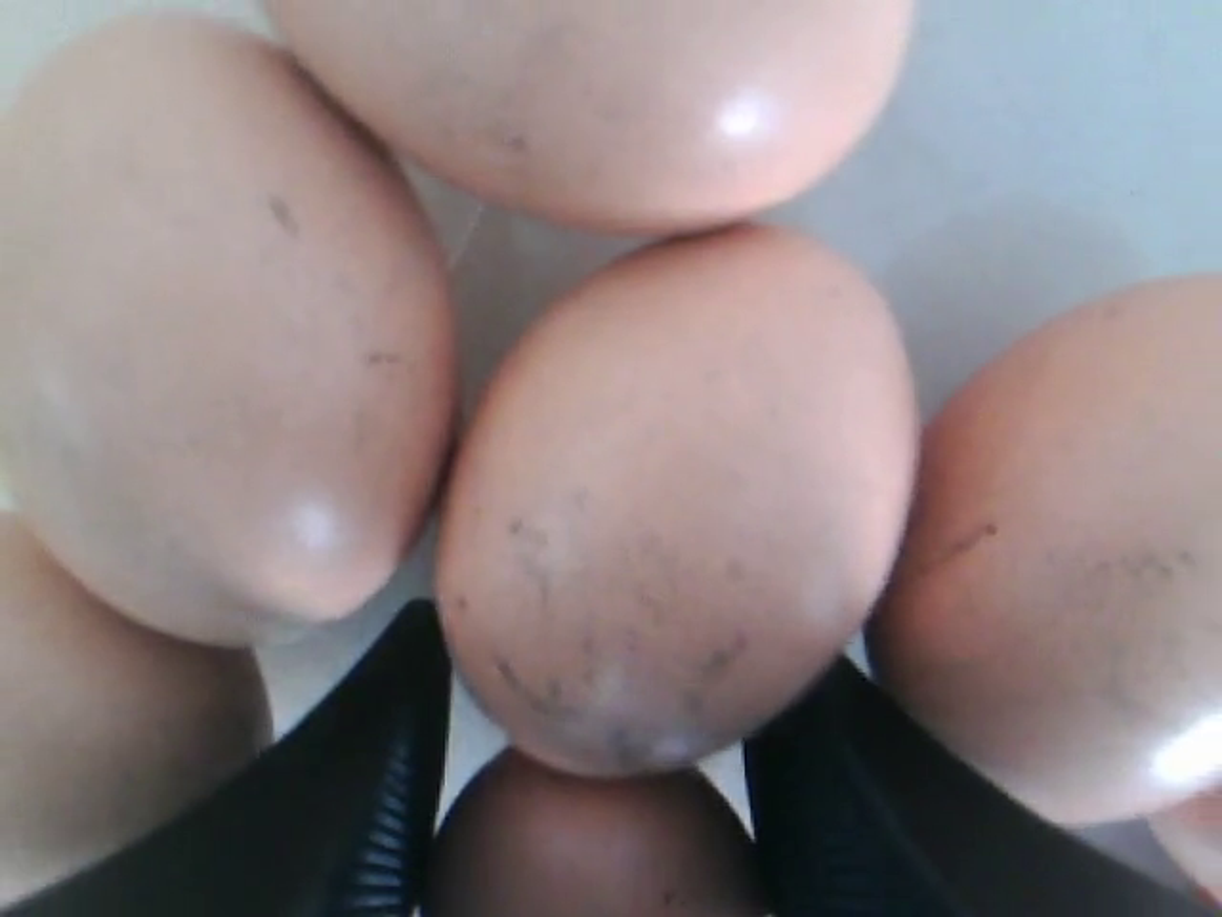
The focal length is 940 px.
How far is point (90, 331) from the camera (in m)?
0.07
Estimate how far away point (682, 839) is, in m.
0.09
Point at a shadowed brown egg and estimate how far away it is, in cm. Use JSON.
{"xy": [592, 849], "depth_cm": 8.7}
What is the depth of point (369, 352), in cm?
8.0
